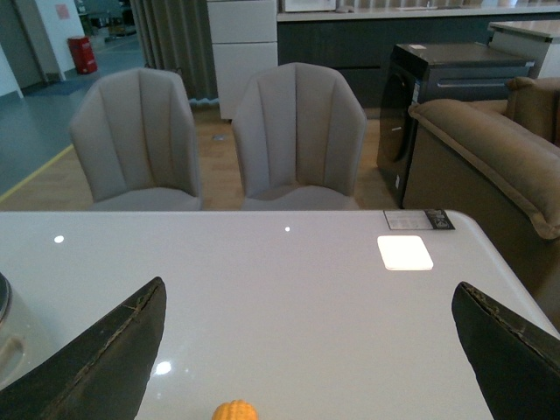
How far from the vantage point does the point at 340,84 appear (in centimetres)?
113.1

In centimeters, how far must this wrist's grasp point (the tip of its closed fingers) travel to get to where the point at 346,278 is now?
53.3

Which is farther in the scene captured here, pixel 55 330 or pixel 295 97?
pixel 295 97

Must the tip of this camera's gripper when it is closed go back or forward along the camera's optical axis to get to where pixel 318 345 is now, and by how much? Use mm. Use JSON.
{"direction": "forward", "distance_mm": 395}

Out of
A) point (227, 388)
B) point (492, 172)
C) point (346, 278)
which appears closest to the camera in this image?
point (227, 388)

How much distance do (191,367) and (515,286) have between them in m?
0.545

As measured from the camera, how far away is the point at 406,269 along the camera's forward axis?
63.0cm

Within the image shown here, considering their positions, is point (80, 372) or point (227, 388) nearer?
point (80, 372)

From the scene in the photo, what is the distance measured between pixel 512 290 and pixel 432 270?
0.421ft

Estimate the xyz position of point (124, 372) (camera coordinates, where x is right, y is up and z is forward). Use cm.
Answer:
(-3.5, -3.6, 7.8)

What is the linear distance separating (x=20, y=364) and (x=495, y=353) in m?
0.426

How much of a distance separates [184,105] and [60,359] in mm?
1187

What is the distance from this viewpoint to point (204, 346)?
49.6cm

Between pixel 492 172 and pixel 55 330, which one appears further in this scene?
pixel 492 172

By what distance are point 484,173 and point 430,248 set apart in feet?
2.087

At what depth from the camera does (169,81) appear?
1133 millimetres

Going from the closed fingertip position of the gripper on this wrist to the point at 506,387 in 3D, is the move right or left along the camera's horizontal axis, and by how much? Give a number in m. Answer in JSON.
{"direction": "right", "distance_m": 0.044}

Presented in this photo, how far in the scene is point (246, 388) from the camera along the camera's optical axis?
0.440 meters

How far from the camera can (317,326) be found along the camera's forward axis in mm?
525

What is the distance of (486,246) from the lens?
685 mm

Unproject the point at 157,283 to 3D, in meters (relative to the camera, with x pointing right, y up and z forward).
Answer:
(-0.034, -0.019, 0.095)

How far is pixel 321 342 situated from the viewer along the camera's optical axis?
0.500 meters

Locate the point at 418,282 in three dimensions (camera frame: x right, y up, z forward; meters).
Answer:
(0.241, -0.118, 0.604)

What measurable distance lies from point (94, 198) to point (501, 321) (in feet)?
4.506

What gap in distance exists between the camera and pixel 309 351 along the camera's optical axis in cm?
48.7

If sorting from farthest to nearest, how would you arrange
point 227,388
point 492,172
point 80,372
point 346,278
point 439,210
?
point 492,172
point 439,210
point 346,278
point 227,388
point 80,372

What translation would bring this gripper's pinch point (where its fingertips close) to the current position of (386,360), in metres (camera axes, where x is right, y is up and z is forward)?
(0.137, -0.177, 0.373)
